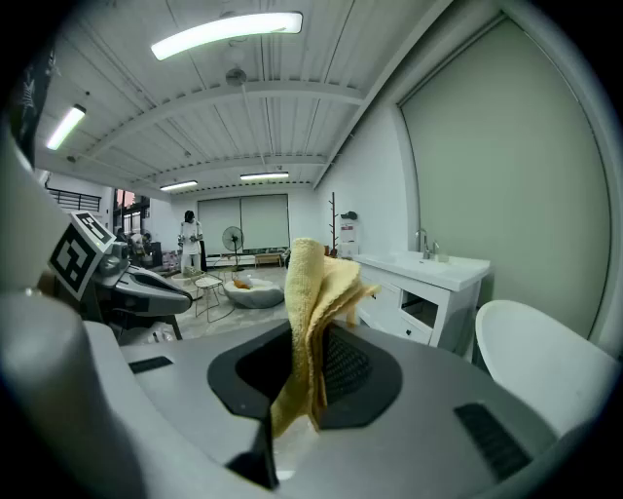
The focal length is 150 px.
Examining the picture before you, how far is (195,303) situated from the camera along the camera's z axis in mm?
2027

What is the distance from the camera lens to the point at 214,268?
4.195 metres

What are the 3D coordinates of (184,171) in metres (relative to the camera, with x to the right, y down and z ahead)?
(-3.185, -1.872, 2.737)

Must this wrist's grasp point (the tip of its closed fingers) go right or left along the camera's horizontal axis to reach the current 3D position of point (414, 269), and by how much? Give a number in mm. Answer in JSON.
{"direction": "right", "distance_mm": 623}

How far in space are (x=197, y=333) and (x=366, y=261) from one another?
2044 millimetres

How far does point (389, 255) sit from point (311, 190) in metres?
3.607

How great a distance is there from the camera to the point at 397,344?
0.200 ft

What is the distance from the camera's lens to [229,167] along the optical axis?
2.923 metres

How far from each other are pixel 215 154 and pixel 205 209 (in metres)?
2.073

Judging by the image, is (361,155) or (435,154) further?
(361,155)

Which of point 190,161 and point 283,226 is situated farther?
point 283,226

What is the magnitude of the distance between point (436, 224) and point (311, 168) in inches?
139.78

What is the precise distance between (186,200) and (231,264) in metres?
2.652

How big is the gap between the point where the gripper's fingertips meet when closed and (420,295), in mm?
894

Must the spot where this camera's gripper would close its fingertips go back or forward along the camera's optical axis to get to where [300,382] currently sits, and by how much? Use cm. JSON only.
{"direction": "back", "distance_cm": 2.2}

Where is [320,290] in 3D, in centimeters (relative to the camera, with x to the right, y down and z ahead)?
(0.6, 3.1, 10.0)

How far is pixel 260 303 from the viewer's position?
1983 mm

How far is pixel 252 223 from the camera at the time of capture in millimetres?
4316

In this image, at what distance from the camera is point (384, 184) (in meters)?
1.621

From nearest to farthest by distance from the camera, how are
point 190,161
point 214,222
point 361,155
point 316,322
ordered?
point 316,322 < point 361,155 < point 190,161 < point 214,222

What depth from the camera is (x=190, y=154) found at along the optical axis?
2314 millimetres

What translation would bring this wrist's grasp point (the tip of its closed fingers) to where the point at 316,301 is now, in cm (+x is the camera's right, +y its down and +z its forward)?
(1.0, -1.5, -1.0)

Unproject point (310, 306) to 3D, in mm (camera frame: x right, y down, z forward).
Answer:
(-2, 40, 93)

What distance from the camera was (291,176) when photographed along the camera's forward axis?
4225 mm

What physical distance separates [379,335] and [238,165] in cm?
388.6

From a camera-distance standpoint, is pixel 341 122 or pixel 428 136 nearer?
pixel 428 136

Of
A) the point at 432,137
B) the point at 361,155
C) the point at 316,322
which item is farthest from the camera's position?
the point at 361,155
